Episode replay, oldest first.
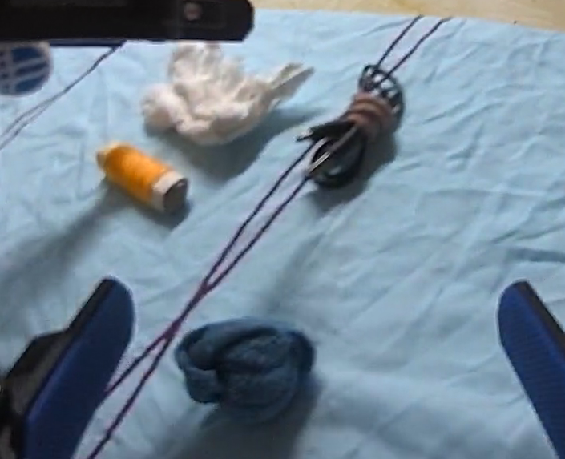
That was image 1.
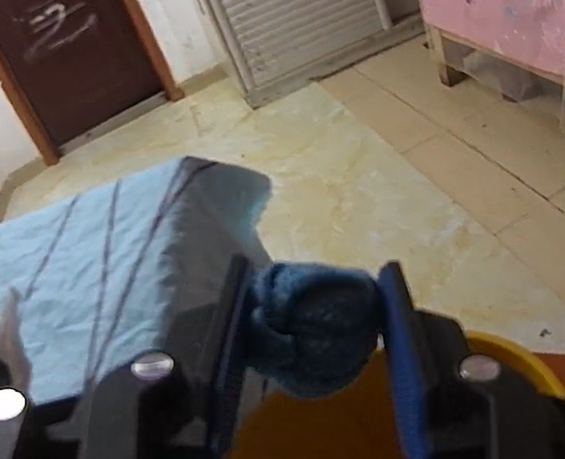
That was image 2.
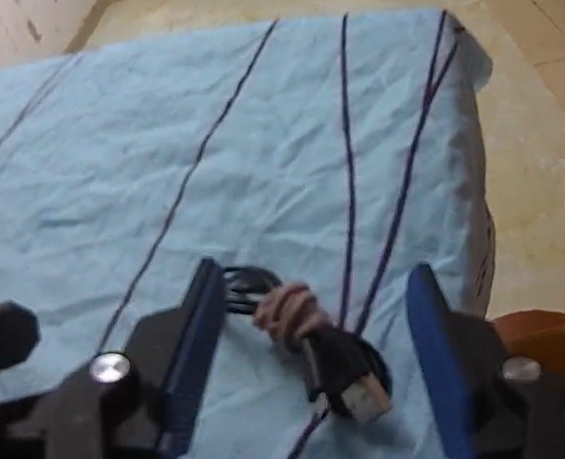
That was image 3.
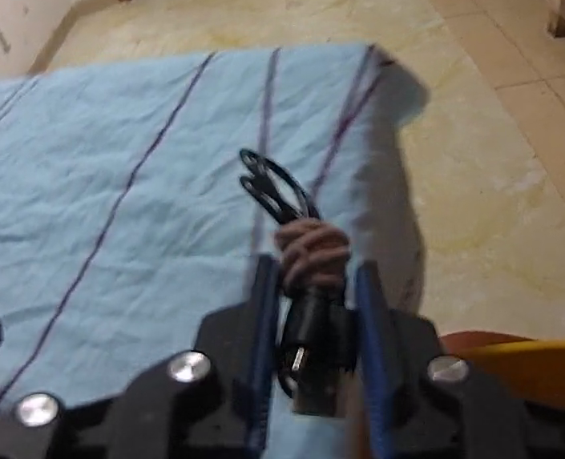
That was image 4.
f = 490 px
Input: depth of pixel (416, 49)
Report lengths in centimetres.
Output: 160.3 centimeters
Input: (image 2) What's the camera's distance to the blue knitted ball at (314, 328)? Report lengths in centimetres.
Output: 10.8 centimeters
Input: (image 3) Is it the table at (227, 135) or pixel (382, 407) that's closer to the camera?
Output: Pixel (382, 407)
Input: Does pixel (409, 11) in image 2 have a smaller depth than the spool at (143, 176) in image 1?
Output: No
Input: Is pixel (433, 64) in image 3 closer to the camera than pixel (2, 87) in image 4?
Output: Yes
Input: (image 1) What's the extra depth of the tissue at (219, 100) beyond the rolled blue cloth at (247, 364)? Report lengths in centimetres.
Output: 9.9 centimeters
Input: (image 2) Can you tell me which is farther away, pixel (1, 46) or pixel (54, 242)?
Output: Pixel (1, 46)
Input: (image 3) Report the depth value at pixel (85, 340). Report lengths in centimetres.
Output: 17.3 centimeters
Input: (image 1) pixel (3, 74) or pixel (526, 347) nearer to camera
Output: Pixel (526, 347)
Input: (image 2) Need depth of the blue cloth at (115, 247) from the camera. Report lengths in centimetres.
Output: 31.5 centimeters
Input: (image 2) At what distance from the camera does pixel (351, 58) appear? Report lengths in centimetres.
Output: 220.7 centimeters
